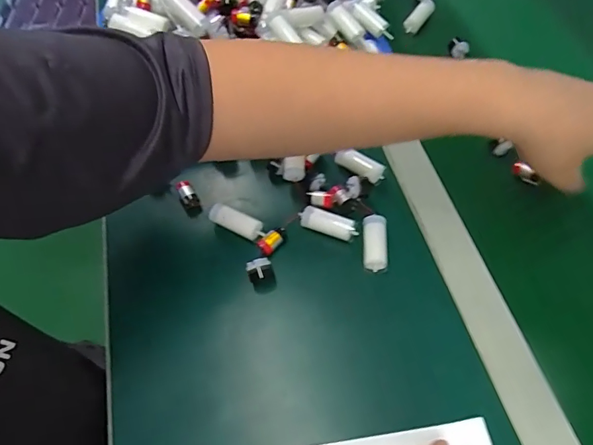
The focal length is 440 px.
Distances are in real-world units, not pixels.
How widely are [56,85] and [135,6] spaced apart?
1.058 feet

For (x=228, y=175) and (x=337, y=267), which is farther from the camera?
(x=228, y=175)

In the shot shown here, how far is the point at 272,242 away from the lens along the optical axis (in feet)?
1.34

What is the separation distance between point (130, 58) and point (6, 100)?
0.08 meters

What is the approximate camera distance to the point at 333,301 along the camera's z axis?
399mm

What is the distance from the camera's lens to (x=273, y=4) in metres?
0.49

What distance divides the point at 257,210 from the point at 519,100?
0.895ft

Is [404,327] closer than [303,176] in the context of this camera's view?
Yes

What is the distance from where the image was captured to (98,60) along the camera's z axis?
0.27m

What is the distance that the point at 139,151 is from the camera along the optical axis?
0.909 feet

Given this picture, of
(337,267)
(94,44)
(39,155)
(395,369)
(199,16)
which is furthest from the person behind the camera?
(199,16)

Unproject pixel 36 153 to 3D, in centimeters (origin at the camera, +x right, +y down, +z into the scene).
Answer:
(-13.7, -3.7, 24.4)

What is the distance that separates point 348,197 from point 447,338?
0.518 feet

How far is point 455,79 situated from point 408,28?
1.099 feet

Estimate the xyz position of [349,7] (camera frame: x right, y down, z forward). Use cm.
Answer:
(6.5, -25.7, 52.6)

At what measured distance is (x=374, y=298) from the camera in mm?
395

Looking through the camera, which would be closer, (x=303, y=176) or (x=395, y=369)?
(x=395, y=369)

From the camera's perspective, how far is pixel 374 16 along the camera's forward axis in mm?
510

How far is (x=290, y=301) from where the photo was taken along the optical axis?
411mm

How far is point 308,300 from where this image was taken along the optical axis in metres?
0.41

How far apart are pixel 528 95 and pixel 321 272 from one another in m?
0.23

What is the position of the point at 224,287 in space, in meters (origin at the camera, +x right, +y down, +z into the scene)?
(-0.068, 0.062, 0.425)

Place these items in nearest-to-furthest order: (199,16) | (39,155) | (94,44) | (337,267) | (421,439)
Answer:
(39,155), (94,44), (421,439), (337,267), (199,16)
